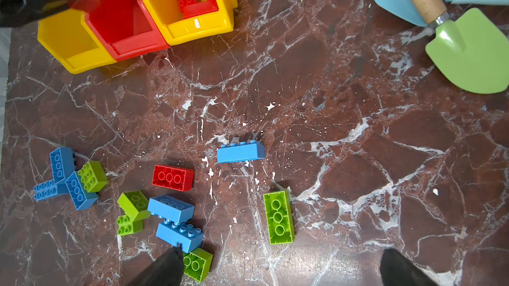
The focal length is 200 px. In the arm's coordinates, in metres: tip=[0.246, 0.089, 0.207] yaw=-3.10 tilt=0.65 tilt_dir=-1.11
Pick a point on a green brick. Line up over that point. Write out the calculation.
Green brick: at (277, 203)
Spot straight below the gripper: (318, 196)
Offset right in the picture: about -0.056 m
Offset up in the picture: about -0.009 m
Picture right, in the arm's axes = (cos(yaw), sin(yaw)) = (cos(-3.10), sin(-3.10)) = (-0.999, -0.042)
Picture up, in the arm's axes = (-sin(yaw), cos(yaw)) = (0.042, -0.999)
Move = offset right * picture right + offset up * picture up = -0.056 * (-0.999, -0.042) + (-0.009) * (0.042, -0.999) = (0.056, 0.011) m
Goal = tip + move = (0.246, 0.089) + (0.056, 0.011) = (0.302, 0.100) m
Distance to move = sqrt(0.056^2 + 0.011^2) = 0.057 m
Lined up before moving (within 0.02 m)? 0.057 >= 0.02, so no
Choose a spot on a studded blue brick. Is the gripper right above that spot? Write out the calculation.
Studded blue brick: at (166, 207)
Spot straight below the gripper: (318, 196)
Offset right in the picture: about -0.232 m
Offset up in the picture: about -0.017 m
Picture right, in the arm's axes = (cos(yaw), sin(yaw)) = (cos(-3.10), sin(-3.10)) = (-0.999, -0.042)
Picture up, in the arm's axes = (-sin(yaw), cos(yaw)) = (0.042, -0.999)
Move = offset right * picture right + offset up * picture up = -0.232 * (-0.999, -0.042) + (-0.017) * (0.042, -0.999) = (0.231, 0.027) m
Goal = tip + move = (0.246, 0.089) + (0.231, 0.027) = (0.477, 0.116) m
Distance to move = sqrt(0.231^2 + 0.027^2) = 0.233 m
Lined up (within 0.02 m)? 0.233 >= 0.02, so no
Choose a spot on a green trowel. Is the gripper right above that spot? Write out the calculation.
Green trowel: at (470, 50)
Spot straight below the gripper: (318, 196)
Offset right in the picture: about 0.189 m
Offset up in the picture: about 0.170 m
Picture right, in the arm's axes = (cos(yaw), sin(yaw)) = (cos(-3.10), sin(-3.10)) = (-0.999, -0.042)
Picture up, in the arm's axes = (-sin(yaw), cos(yaw)) = (0.042, -0.999)
Move = offset right * picture right + offset up * picture up = 0.189 * (-0.999, -0.042) + 0.170 * (0.042, -0.999) = (-0.182, -0.178) m
Goal = tip + move = (0.246, 0.089) + (-0.182, -0.178) = (0.064, -0.089) m
Distance to move = sqrt((-0.182)^2 + (-0.178)^2) = 0.255 m
Lined up (within 0.02 m)? 0.255 >= 0.02, so no
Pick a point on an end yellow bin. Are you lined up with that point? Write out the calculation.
End yellow bin: at (180, 31)
Spot straight below the gripper: (318, 196)
Offset right in the picture: about -0.209 m
Offset up in the picture: about 0.245 m
Picture right, in the arm's axes = (cos(yaw), sin(yaw)) = (cos(-3.10), sin(-3.10)) = (-0.999, -0.042)
Picture up, in the arm's axes = (-sin(yaw), cos(yaw)) = (0.042, -0.999)
Move = offset right * picture right + offset up * picture up = -0.209 * (-0.999, -0.042) + 0.245 * (0.042, -0.999) = (0.219, -0.236) m
Goal = tip + move = (0.246, 0.089) + (0.219, -0.236) = (0.465, -0.147) m
Distance to move = sqrt(0.219^2 + (-0.236)^2) = 0.322 m
Lined up (within 0.02 m)? 0.322 >= 0.02, so no
